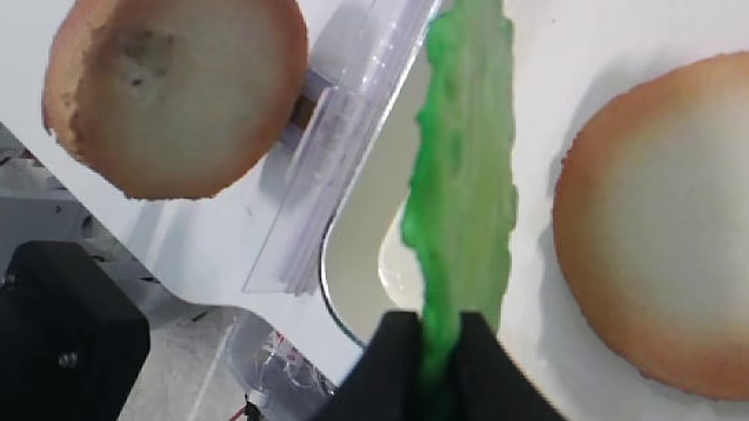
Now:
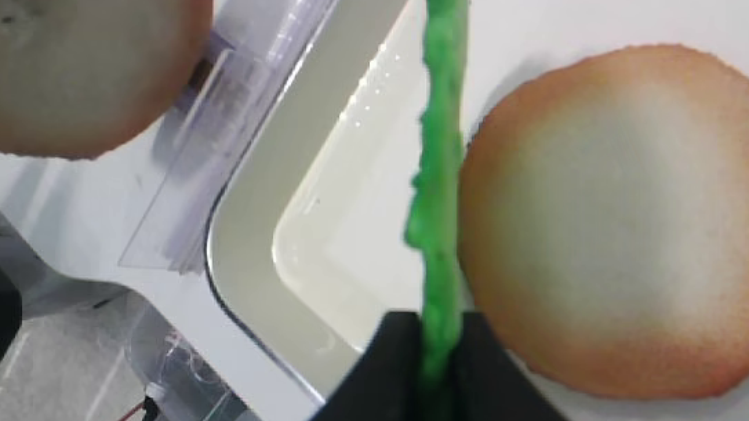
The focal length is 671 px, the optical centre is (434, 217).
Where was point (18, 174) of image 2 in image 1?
[140, 211]
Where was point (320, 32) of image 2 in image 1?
[411, 63]
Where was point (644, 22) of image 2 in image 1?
[732, 26]
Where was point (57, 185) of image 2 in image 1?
[175, 220]
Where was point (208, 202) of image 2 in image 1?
[317, 228]
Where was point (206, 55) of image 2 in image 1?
[304, 93]
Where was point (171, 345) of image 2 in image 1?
[269, 354]
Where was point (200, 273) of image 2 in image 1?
[313, 294]
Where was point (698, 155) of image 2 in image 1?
out of view
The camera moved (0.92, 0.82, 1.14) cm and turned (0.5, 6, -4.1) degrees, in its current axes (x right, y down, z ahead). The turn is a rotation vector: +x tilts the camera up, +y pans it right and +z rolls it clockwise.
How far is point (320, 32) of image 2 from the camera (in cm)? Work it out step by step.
Same point in image 1: (411, 63)
Lens distortion: small
Corrected for the turn = (411, 63) rotated by (-0.5, -6, 4.1) degrees = (351, 64)
Shift in y = 64 − 32 = 32 px
Pixels from centre = 64 − 217 = -153 px
Depth = (focal length × move down − pixels from centre × move ahead) / shift = (671 × 0.82 − (-153) × 1.14) / 32 = (550.22 − (-174.42)) / 32 = 724.64 / 32 = 22.6 cm
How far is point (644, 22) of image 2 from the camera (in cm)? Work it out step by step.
Same point in image 1: (732, 26)
Lens distortion: small
Corrected for the turn = (732, 26) rotated by (-0.5, -6, 4.1) degrees = (663, 58)
Shift in y = 58 − 22 = 36 px
Pixels from centre = 58 − 217 = -159 px
Depth = (focal length × move down − pixels from centre × move ahead) / shift = (671 × 0.82 − (-159) × 1.14) / 36 = (550.22 − (-181.26)) / 36 = 731.48 / 36 = 20.3 cm
